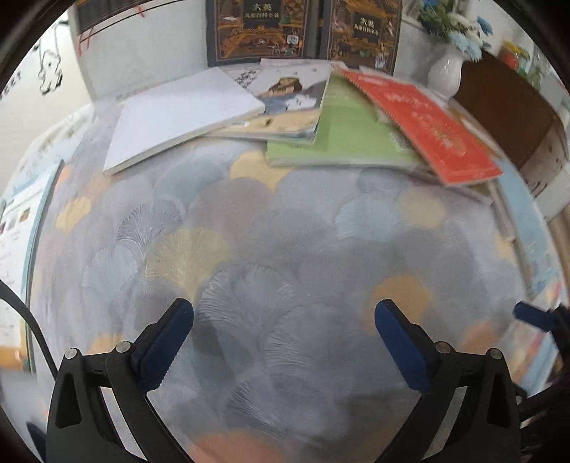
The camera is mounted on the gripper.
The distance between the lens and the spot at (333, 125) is 18.6 cm.
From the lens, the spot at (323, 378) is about 10.3 cm away.
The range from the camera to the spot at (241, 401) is 9.3 cm.
